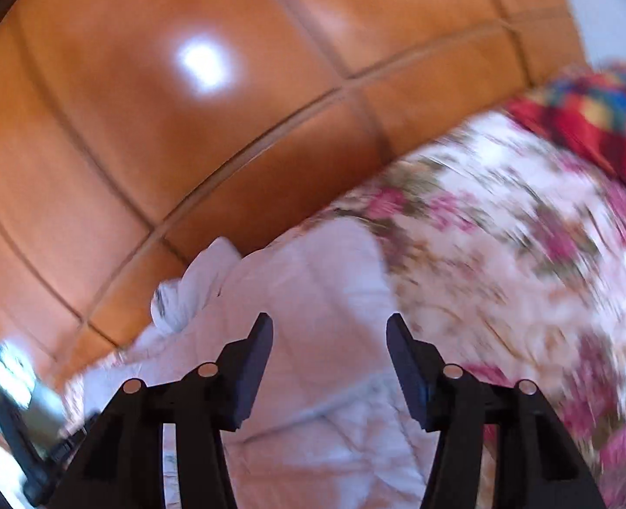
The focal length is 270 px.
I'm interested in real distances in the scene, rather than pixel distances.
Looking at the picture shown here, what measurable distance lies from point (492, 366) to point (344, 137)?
0.369 m

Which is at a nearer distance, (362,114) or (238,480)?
(238,480)

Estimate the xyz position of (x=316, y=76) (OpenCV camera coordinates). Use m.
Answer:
(0.002, -0.260, 0.331)

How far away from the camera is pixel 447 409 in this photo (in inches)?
2.41

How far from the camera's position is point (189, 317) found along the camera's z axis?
35.6 centimetres

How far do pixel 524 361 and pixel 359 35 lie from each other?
1.446 feet

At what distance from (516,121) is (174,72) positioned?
515mm

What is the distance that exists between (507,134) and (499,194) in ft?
0.426

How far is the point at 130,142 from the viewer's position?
33.3 centimetres

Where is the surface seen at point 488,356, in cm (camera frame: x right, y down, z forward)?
(13.3, 7.8, 16.4)

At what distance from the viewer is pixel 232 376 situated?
78mm

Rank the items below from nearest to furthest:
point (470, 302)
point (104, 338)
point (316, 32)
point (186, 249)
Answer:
point (470, 302), point (316, 32), point (186, 249), point (104, 338)

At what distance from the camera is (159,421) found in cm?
6.2

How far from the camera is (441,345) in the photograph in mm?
195

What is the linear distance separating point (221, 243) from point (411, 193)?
300 mm

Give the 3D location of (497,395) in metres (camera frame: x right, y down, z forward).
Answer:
(0.057, 0.044, 0.061)

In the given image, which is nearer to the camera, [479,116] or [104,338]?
[479,116]

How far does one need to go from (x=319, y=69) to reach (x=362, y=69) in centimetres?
6.5

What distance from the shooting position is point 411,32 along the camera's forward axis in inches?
11.57

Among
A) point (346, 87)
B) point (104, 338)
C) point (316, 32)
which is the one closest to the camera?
point (316, 32)

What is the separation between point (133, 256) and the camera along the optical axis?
45.1cm

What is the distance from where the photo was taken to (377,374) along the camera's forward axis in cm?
16.5

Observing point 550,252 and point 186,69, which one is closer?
point 550,252
